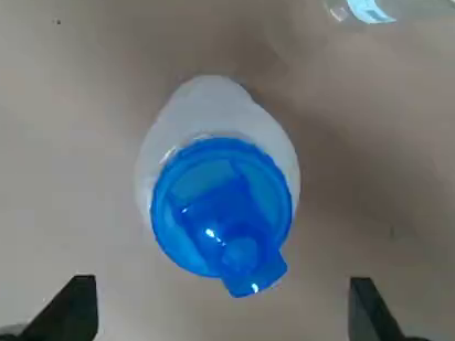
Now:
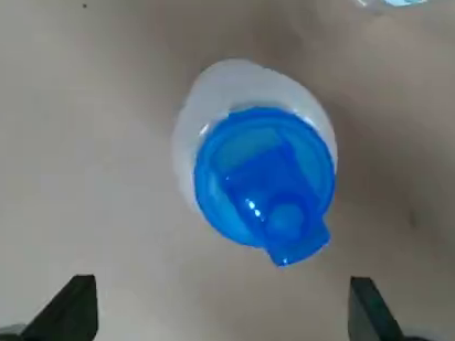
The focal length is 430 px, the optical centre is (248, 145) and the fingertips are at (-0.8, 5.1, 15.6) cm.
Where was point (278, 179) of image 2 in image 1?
[234, 212]
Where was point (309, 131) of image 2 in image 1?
[266, 164]
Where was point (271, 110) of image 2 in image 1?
[225, 140]
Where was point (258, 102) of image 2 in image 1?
[218, 131]
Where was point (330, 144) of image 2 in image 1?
[290, 174]
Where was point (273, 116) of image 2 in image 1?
[227, 146]
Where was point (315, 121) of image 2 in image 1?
[274, 152]
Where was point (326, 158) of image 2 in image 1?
[284, 191]
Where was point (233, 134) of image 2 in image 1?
[189, 166]
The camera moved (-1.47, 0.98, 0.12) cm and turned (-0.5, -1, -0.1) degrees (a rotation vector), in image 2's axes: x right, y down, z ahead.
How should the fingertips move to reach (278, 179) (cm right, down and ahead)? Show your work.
In image 1: (234, 212)
Lens distortion: small
With the camera's turn undone = (234, 212) rotated by (0.5, 1, 0.1) degrees = (241, 208)
Shift in x = 241 - 278 = -37 px
Pixels from centre = 241 - 248 = -7 px
Depth = (focal length × move right - pixels from centre × move ahead) / shift = (430 × (-1.47) - (-7) × 0.12) / (-37) = (-632.1 - (-0.84)) / (-37) = -631.26 / (-37) = 17.1 cm
Right of the camera = (x - centre x) × depth / focal length = (278 - 248) × 17.1 / 430 = 1.2 cm
Down from the camera = (y - centre y) × depth / focal length = (179 - 145) × 17.1 / 430 = 1.4 cm
From the fingertips = (right, down, depth) - fingertips = (1.2, 1.4, 17.1) - (-0.8, 5.1, 15.6) = (2.0, -3.7, 1.5) cm
Between the fingers? no
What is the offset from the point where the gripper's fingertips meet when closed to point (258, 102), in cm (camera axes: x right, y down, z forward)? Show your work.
In image 1: (218, 131)
Lens distortion: small
With the camera's turn undone = (218, 131) rotated by (0.5, 1, 0.1) degrees = (226, 127)
Shift in x = 226 - 258 = -32 px
Pixels from centre = 226 - 248 = -22 px
Depth = (focal length × move right - pixels from centre × move ahead) / shift = (430 × (-1.47) - (-22) × 0.12) / (-32) = (-632.1 - (-2.64)) / (-32) = -629.46 / (-32) = 19.7 cm
Right of the camera = (x - centre x) × depth / focal length = (258 - 248) × 19.7 / 430 = 0.5 cm
Down from the camera = (y - centre y) × depth / focal length = (102 - 145) × 19.7 / 430 = -2.0 cm
From the fingertips = (right, down, depth) - fingertips = (0.5, -2.0, 19.7) - (-0.8, 5.1, 15.6) = (1.3, -7.1, 4.1) cm
Between the fingers? no
